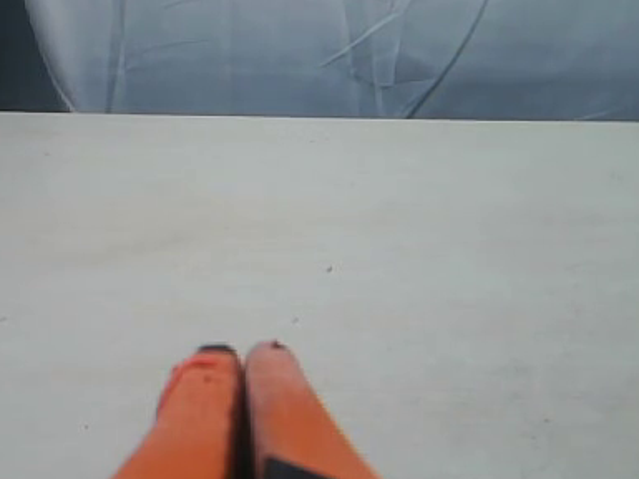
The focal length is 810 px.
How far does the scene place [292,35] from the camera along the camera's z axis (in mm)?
748

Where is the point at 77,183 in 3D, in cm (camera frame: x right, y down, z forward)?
(-17.4, -4.0, 57.2)

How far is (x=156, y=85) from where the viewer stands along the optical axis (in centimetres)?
75.3

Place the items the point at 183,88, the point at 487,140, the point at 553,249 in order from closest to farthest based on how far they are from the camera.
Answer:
1. the point at 553,249
2. the point at 487,140
3. the point at 183,88

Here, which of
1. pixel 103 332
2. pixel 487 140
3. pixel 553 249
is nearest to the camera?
pixel 103 332

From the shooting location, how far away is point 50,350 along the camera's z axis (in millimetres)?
418

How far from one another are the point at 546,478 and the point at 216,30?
502 millimetres

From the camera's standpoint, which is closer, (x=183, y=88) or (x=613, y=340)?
(x=613, y=340)

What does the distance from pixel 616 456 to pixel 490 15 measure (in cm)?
47.1

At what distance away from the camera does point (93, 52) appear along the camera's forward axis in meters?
0.727

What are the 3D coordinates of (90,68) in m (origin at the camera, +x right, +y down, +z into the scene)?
(-0.212, -0.158, 0.733)

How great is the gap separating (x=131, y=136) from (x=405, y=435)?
35.8 centimetres

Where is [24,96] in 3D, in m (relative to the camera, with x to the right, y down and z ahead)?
(-0.388, -0.187, 1.035)

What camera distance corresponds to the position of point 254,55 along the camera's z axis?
75.3 cm

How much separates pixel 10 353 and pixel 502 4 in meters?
0.541

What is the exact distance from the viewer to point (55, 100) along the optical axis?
752 millimetres

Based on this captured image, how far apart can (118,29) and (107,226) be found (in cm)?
27.1

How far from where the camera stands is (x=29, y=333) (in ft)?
1.404

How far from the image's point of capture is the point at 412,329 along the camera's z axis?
1.509 ft

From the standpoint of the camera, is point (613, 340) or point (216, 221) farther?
point (216, 221)

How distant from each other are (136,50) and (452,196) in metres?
0.329

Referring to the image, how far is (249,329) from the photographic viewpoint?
1.468ft

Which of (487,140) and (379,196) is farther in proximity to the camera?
(487,140)
